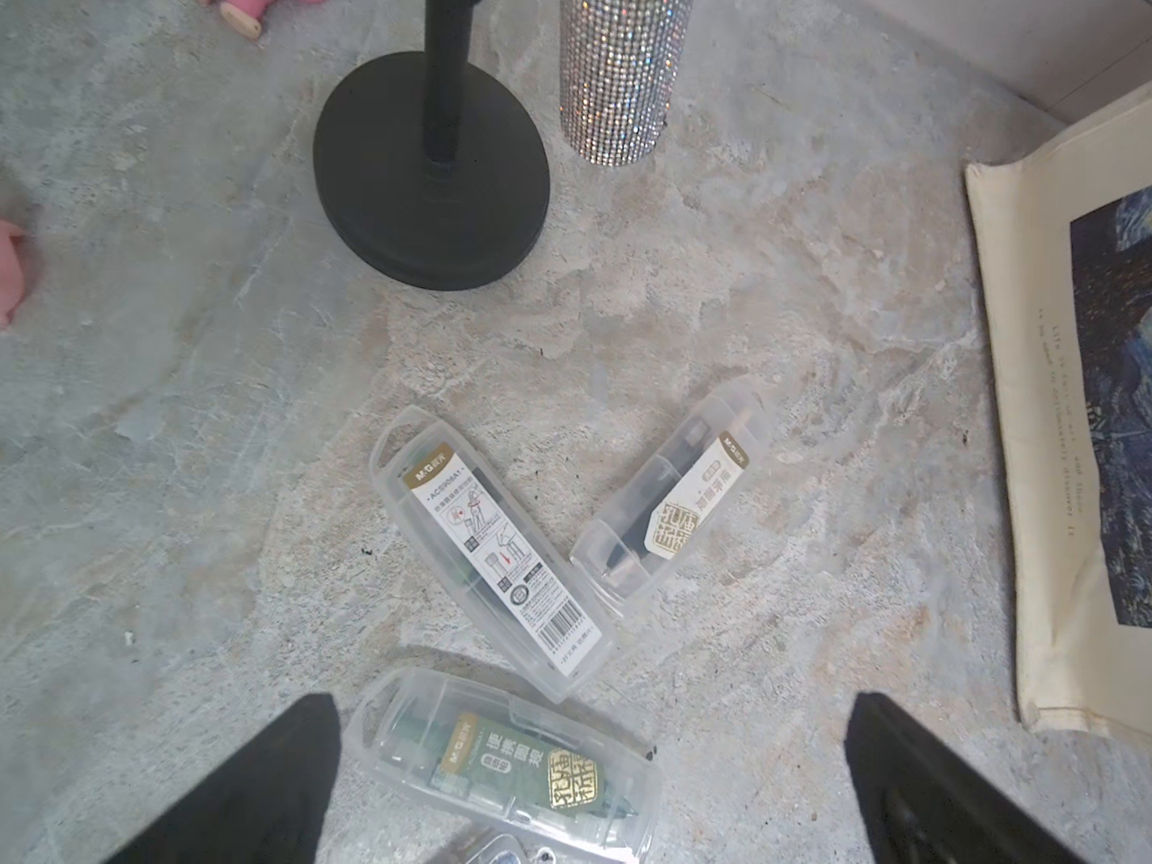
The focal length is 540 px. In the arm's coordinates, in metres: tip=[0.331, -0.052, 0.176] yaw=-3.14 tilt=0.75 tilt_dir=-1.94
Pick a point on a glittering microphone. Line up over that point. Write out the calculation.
Glittering microphone: pixel (629, 19)
Spot straight below the gripper: (486, 603)
Error right in the image ≈ 0.016 m
Error up in the image ≈ 0.160 m
Image right, in the arm's axes = (cos(yaw), sin(yaw)) = (cos(-3.14), sin(-3.14)) = (-1.000, -0.002)
Image up, in the arm's axes = (-sin(yaw), cos(yaw)) = (0.002, -1.000)
Move = error right × image right + error up × image up = 0.016 × (-1.000, -0.002) + 0.160 × (0.002, -1.000) = (-0.016, -0.160) m
Target = tip + move = (0.331, -0.052) + (-0.016, -0.160) = (0.315, -0.212) m
Length of the move = √((-0.016)² + (-0.160)²) = 0.161 m
Already lined up (within 0.02 m)? 0.161 ≥ 0.02, so no
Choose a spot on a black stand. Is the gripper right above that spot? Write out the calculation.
Black stand: pixel (431, 179)
Spot straight below the gripper: (486, 603)
Error right in the image ≈ -0.034 m
Error up in the image ≈ 0.182 m
Image right, in the arm's axes = (cos(yaw), sin(yaw)) = (cos(-3.14), sin(-3.14)) = (-1.000, -0.002)
Image up, in the arm's axes = (-sin(yaw), cos(yaw)) = (0.002, -1.000)
Move = error right × image right + error up × image up = -0.034 × (-1.000, -0.002) + 0.182 × (0.002, -1.000) = (0.034, -0.182) m
Target = tip + move = (0.331, -0.052) + (0.034, -0.182) = (0.365, -0.234) m
Length of the move = √(0.034² + (-0.182)²) = 0.185 m
Lined up (within 0.02 m)? 0.185 ≥ 0.02, so no
